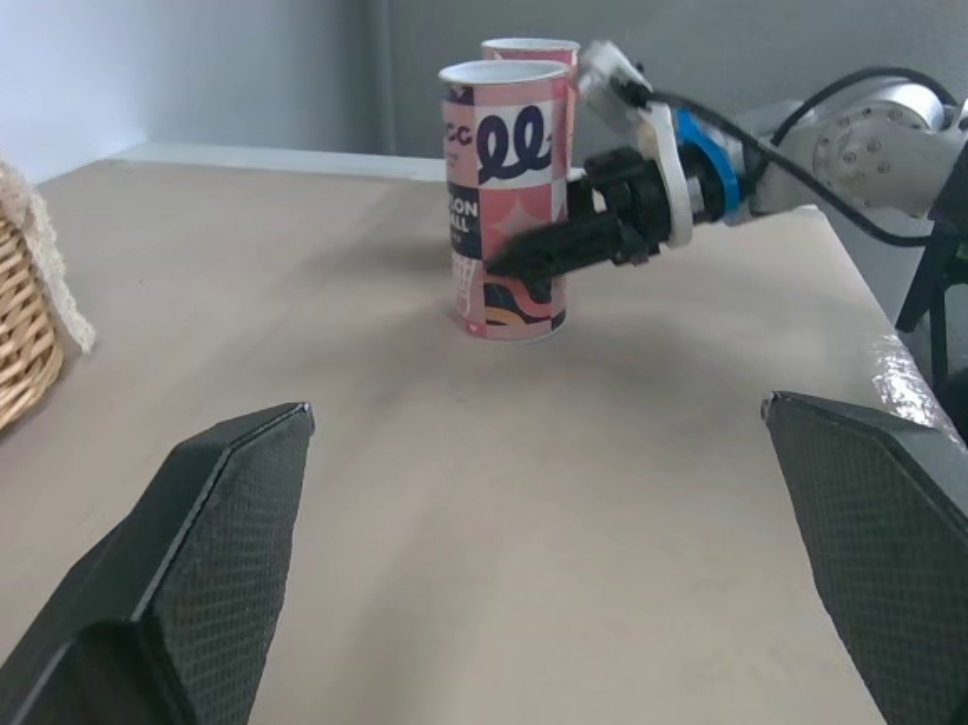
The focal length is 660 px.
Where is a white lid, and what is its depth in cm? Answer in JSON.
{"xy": [473, 74], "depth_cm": 33.8}
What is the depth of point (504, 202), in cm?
35.3
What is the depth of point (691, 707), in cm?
20.6
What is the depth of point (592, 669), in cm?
21.8
